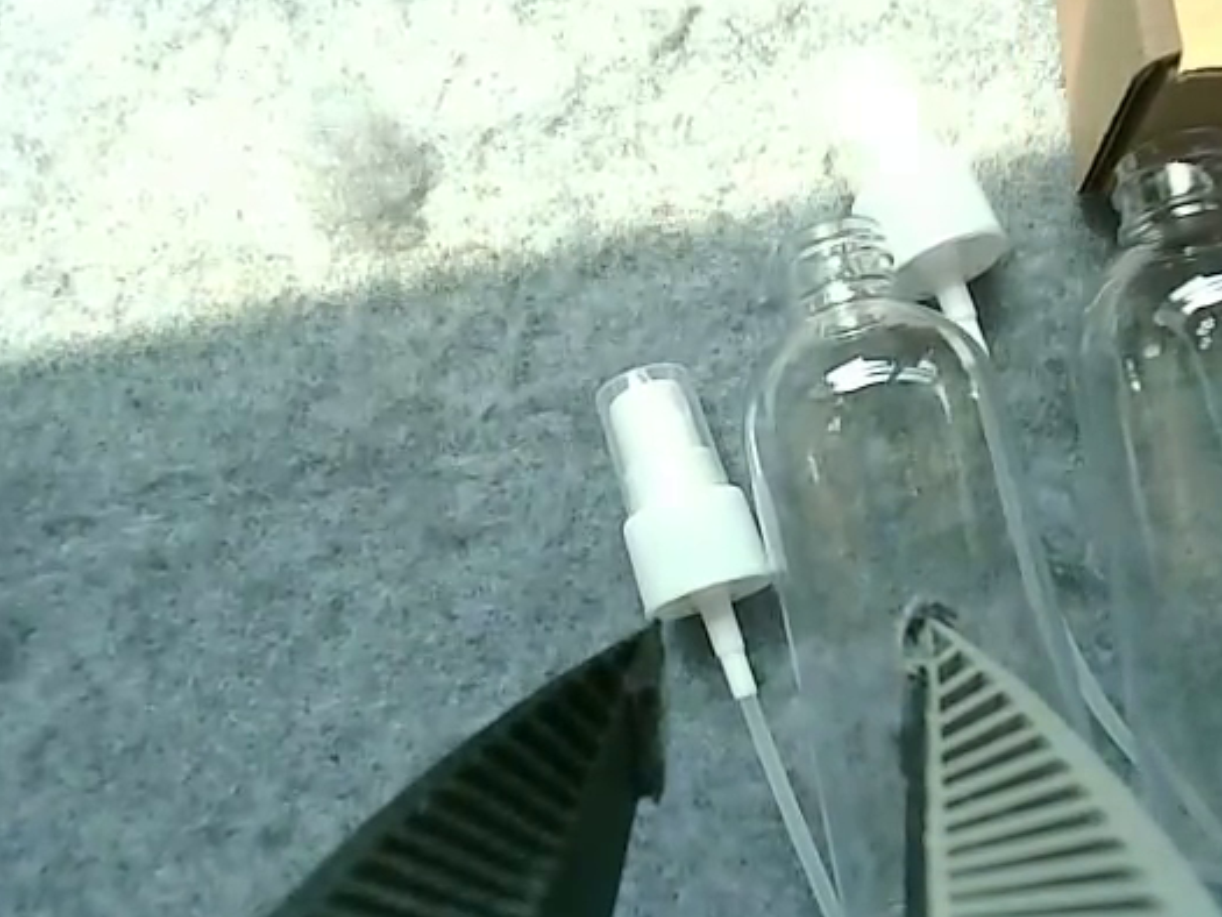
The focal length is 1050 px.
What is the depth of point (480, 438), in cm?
19.7
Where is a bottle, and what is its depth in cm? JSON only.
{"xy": [836, 396], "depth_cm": 15.9}
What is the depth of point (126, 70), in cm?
22.1
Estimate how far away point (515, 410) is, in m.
0.20
